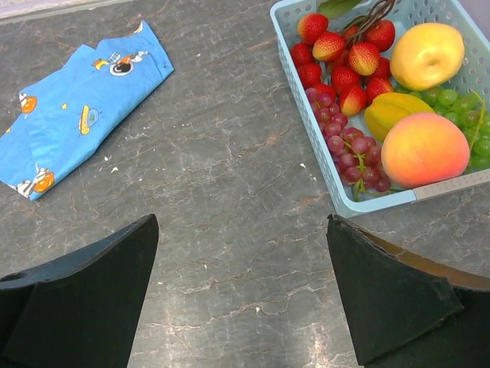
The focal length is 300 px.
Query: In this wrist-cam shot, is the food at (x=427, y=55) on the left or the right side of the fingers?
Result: right
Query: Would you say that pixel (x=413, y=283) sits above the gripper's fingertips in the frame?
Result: no
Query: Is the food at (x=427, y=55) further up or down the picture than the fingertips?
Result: up
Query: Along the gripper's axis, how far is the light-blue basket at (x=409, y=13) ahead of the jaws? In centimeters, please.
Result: 37.2
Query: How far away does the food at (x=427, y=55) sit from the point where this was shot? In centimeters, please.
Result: 32.3
